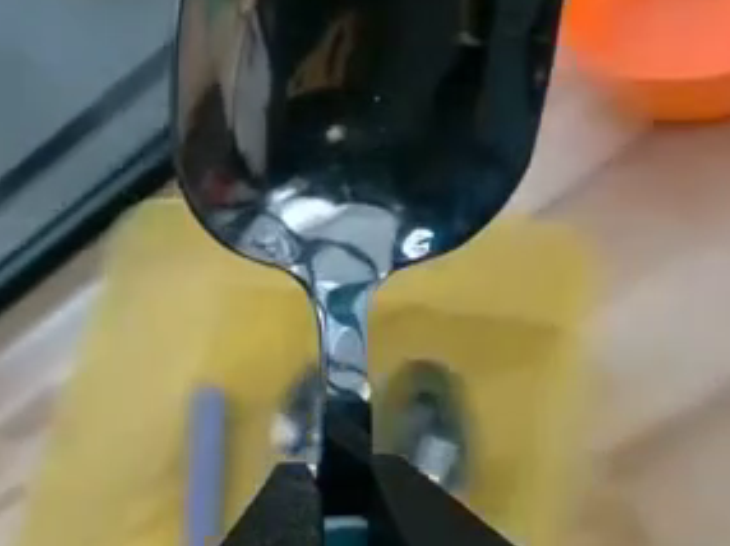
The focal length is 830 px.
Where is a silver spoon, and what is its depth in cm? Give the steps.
Pixel: (371, 59)
Opposite edges: (174, 123), (531, 150)
Apparent span = sqrt((531 - 174)^2 + (150 - 123)^2) = 358 px
True span ≈ 4.6 cm
Distance from the camera = focal length * true span / apparent span = 830 * 4.6 / 358 = 10.7 cm
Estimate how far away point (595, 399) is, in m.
0.292
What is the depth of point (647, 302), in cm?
29.5
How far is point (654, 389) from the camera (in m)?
0.284
